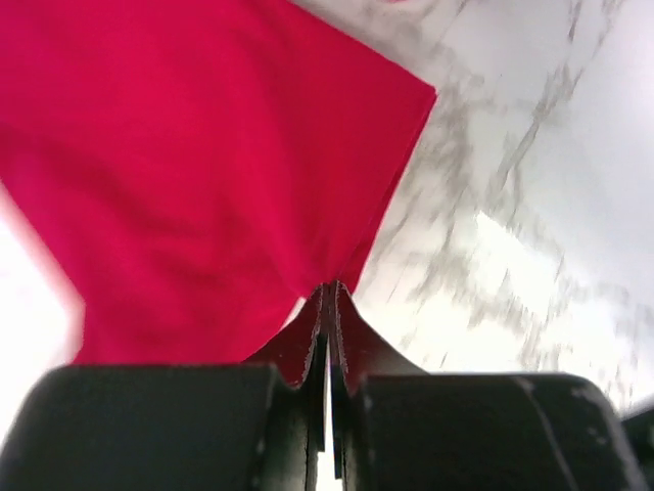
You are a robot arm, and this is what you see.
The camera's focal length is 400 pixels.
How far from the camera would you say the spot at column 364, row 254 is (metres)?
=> Close to 0.195 metres.
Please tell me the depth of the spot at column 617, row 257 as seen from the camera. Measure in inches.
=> Around 7.3 inches.
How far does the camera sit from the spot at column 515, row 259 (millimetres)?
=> That's 190 millimetres.
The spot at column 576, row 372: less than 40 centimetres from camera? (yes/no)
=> Yes
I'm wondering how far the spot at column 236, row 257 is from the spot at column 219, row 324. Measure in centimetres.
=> I get 3.9 centimetres.
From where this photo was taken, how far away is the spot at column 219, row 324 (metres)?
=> The spot at column 219, row 324 sits about 0.211 metres away.
